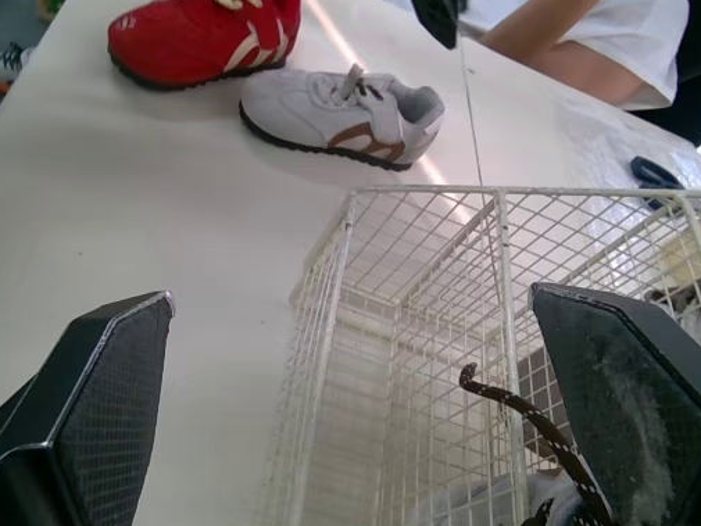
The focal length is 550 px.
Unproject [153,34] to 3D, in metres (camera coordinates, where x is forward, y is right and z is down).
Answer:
(0.386, -0.142, -0.165)

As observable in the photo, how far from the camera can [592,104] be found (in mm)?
715

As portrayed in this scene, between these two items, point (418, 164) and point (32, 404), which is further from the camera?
point (418, 164)

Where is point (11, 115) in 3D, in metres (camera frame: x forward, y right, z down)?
(0.342, -0.222, -0.096)

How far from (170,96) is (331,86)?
0.405 feet

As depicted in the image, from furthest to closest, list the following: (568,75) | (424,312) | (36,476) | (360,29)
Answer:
(568,75), (360,29), (424,312), (36,476)

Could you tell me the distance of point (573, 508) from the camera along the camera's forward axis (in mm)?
146

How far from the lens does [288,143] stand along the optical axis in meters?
0.431

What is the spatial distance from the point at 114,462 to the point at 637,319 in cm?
7.4

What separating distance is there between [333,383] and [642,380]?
26.8cm

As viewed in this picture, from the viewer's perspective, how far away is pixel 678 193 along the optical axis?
24.1cm

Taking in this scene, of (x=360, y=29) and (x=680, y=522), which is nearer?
(x=680, y=522)

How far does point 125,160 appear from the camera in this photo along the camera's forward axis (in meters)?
0.358

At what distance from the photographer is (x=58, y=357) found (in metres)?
0.067

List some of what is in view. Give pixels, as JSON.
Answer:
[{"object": "dark lace", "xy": [546, 429]}]

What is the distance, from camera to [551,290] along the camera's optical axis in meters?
0.099

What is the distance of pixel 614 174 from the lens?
0.637 metres

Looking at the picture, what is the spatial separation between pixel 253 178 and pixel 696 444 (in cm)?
36.0
